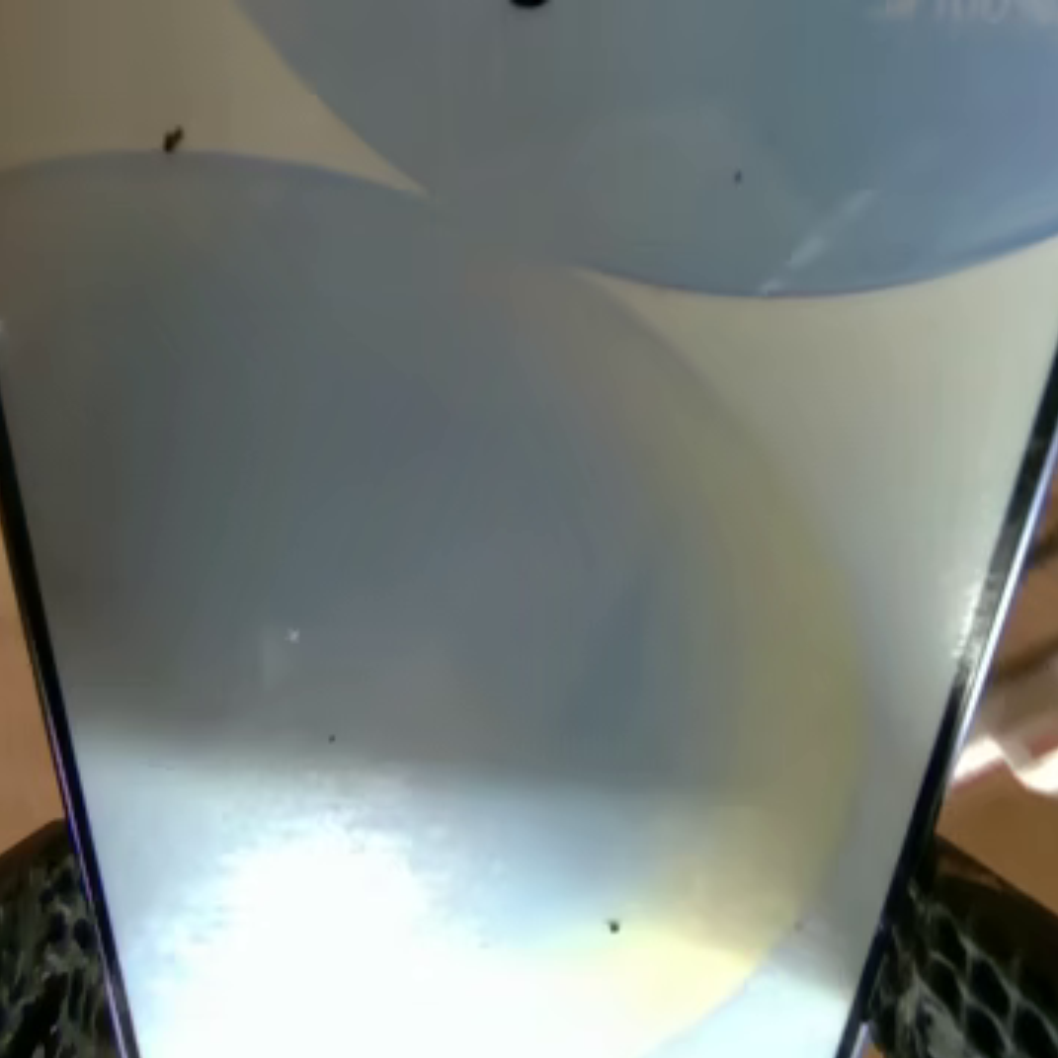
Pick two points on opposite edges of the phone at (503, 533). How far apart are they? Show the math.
Physical span ~ 7.4 cm
Endpoints: (7, 533), (1029, 533)
Span in pixels = 1029 - 7 = 1022 px
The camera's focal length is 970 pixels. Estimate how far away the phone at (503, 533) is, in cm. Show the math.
Distance from the camera = focal length * physical span / span in pixels = 970 * 7.4 / 1022 = 7.0 cm
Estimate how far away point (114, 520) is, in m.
0.07
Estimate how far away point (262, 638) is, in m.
0.07
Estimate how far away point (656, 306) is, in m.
0.06
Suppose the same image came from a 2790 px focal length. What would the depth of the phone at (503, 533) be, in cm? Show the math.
Distance from the camera = focal length * physical span / span in pixels = 2790 * 7.4 / 1022 = 20.2 cm
